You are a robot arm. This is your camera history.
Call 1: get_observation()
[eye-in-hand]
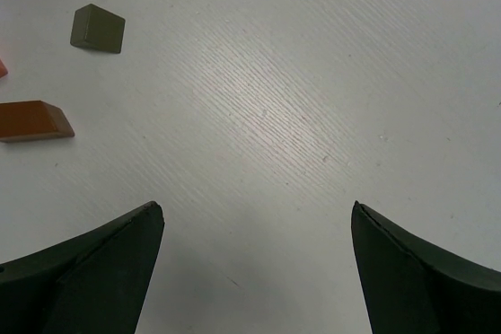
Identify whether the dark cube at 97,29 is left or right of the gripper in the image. I'm going with left.
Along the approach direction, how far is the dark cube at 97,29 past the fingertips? Something like 6.8 inches.
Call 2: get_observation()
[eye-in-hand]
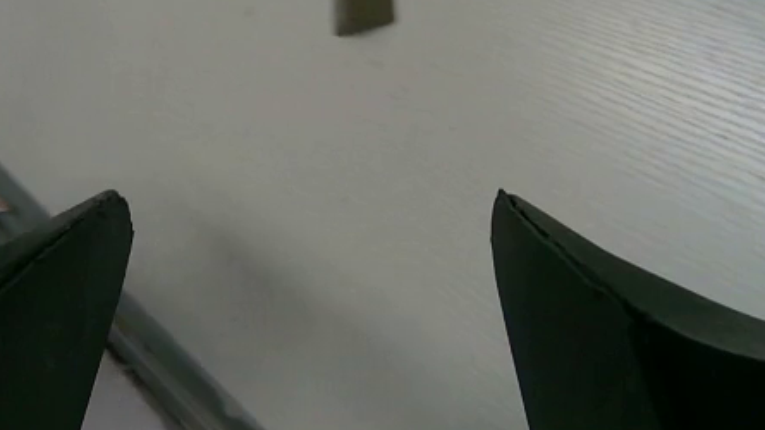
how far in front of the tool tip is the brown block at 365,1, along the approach Something like 8.4 inches.
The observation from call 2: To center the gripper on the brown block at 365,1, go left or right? My answer: right.
